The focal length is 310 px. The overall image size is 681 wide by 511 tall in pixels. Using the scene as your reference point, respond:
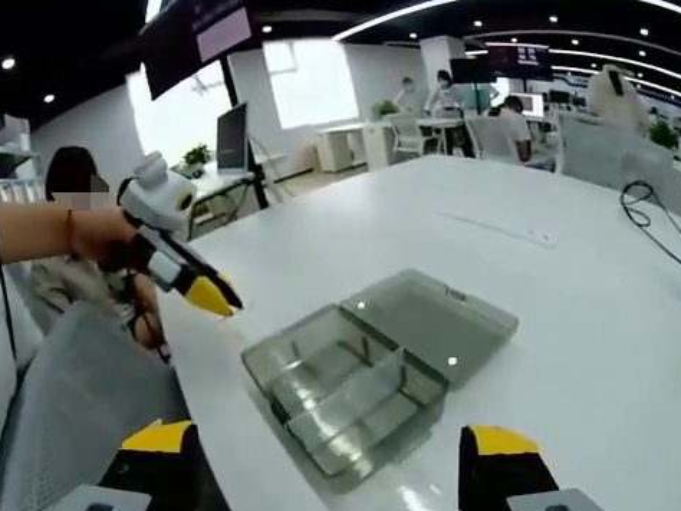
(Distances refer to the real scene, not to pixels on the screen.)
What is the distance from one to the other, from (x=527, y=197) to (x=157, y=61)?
1318mm

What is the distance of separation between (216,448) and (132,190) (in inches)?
10.91

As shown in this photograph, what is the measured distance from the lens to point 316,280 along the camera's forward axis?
1.530ft

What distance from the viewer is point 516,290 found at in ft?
1.16

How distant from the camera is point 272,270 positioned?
526 mm

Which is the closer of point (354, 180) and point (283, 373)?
point (283, 373)

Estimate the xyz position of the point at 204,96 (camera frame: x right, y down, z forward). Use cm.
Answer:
(-212.2, -263.0, 407.1)

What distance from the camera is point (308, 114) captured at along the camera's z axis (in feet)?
16.59

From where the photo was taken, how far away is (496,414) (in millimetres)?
210

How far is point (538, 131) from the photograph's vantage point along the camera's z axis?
2221mm

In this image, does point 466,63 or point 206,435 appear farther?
point 466,63

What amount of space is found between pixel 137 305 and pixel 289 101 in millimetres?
4913

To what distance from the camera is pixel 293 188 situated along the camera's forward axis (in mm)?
4450

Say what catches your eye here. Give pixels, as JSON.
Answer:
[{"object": "box", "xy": [351, 375]}]

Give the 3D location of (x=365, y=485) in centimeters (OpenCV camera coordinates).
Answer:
(2.1, 17.1, 17.9)

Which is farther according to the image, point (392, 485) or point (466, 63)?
point (466, 63)

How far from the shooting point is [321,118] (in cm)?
519.4

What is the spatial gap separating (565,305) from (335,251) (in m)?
0.39
